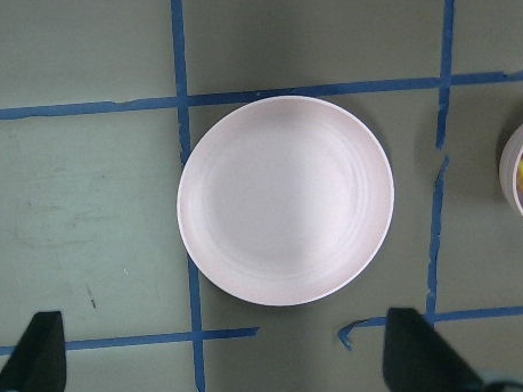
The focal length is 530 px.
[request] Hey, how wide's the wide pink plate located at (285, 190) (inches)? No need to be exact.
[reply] around 8 inches
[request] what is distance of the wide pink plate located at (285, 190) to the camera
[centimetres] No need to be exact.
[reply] around 50 centimetres
